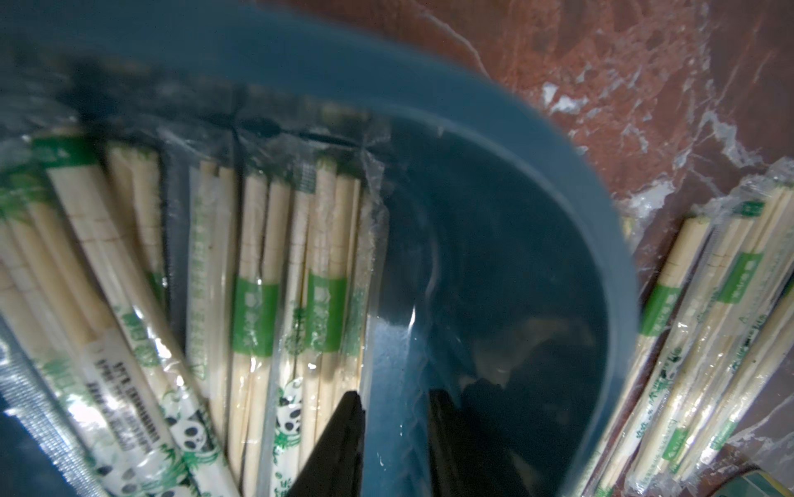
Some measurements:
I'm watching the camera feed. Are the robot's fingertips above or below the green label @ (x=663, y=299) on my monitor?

below

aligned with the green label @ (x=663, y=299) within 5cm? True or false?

false

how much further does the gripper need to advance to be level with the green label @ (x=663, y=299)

4.9cm

